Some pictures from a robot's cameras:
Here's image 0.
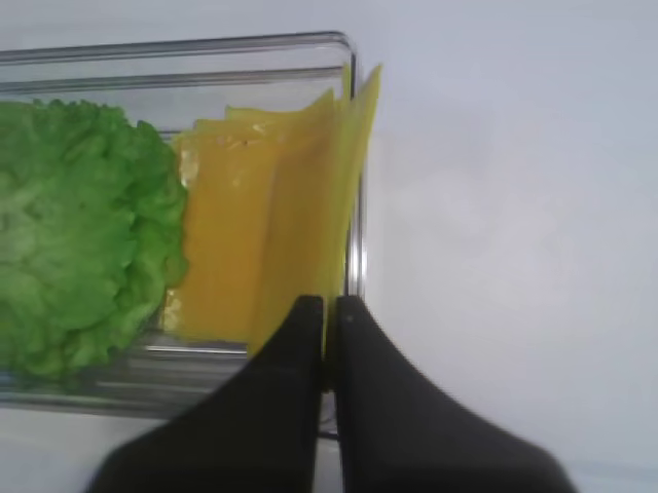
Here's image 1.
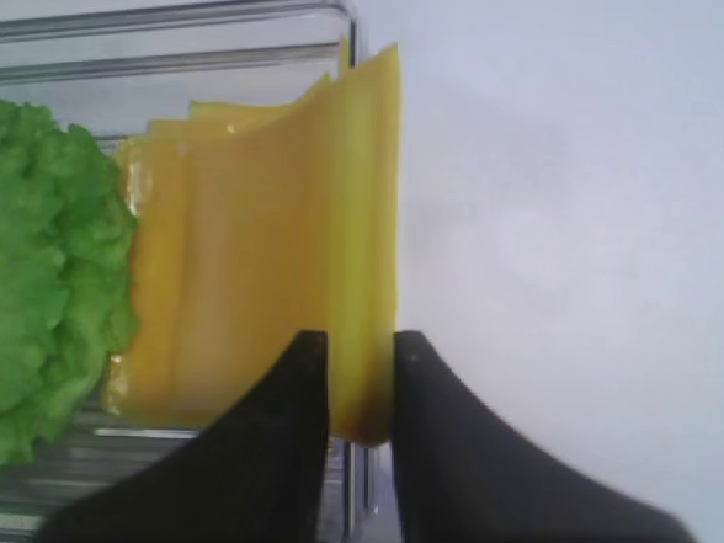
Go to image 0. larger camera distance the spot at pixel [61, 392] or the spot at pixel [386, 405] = spot at pixel [61, 392]
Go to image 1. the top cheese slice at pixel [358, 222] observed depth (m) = 0.132
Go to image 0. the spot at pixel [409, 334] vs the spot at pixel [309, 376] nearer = spot at pixel [309, 376]
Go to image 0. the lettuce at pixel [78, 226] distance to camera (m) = 0.213
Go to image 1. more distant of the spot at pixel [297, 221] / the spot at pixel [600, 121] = spot at pixel [600, 121]
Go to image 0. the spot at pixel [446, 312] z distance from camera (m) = 0.219
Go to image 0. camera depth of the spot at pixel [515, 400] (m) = 0.209
